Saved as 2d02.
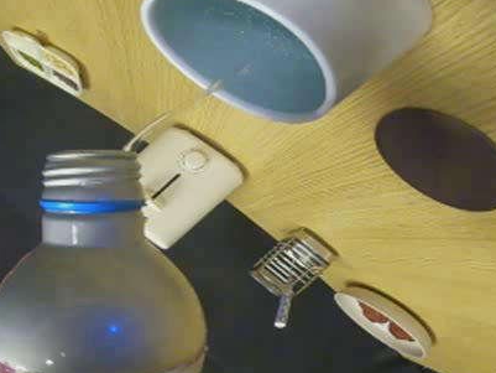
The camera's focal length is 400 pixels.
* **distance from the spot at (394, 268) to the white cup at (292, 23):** 36 centimetres
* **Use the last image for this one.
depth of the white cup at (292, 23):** 10 centimetres
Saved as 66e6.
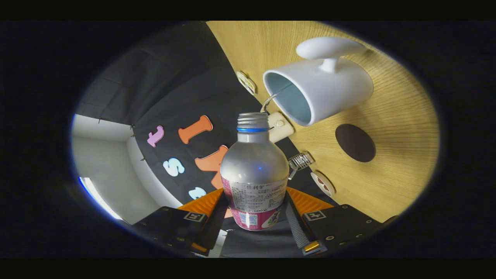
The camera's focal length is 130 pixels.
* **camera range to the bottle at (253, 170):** 9 centimetres
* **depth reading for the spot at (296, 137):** 49 centimetres
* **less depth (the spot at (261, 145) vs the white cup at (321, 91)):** The white cup at (321, 91)
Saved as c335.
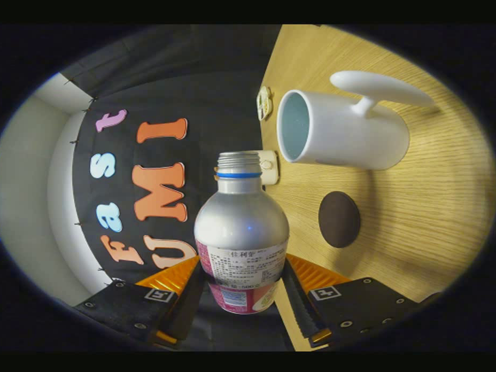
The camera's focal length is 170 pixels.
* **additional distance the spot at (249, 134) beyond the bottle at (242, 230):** 62 centimetres
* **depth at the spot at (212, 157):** 71 centimetres
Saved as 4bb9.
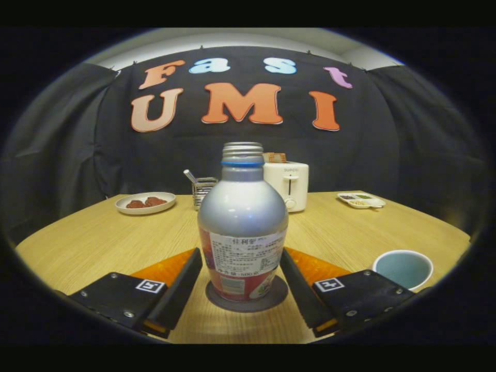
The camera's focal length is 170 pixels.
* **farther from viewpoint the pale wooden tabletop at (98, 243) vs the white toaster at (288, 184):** The white toaster
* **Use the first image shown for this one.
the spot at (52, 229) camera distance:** 10 centimetres
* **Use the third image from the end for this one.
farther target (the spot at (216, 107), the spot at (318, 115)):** The spot at (216, 107)
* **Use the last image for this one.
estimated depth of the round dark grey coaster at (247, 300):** 12 centimetres
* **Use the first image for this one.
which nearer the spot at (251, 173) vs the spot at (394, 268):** The spot at (394, 268)
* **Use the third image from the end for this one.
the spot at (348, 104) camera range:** 9 centimetres
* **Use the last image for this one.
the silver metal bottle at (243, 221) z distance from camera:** 10 centimetres
